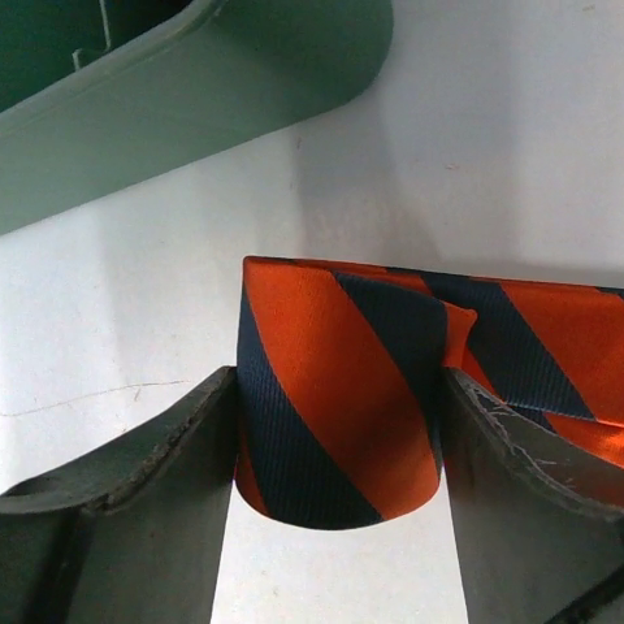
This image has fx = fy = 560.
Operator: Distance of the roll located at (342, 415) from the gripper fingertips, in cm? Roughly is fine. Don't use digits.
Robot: three centimetres
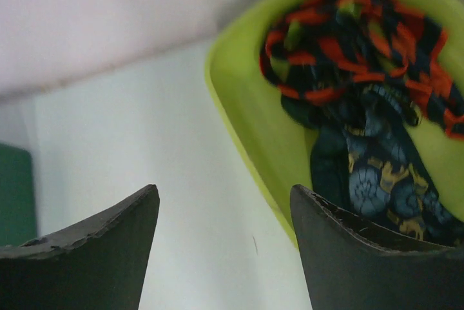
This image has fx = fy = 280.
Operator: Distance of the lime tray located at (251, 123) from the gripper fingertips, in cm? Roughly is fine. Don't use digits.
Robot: twenty-six centimetres
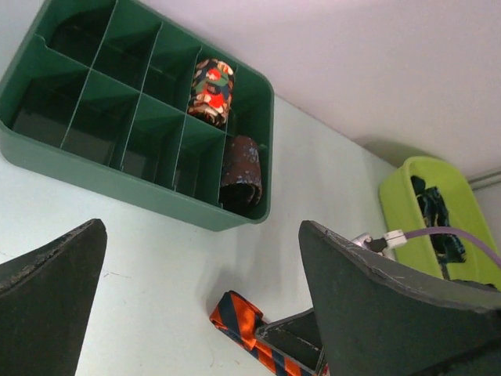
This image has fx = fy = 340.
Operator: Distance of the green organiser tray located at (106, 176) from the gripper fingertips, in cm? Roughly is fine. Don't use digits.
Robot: twenty-one centimetres
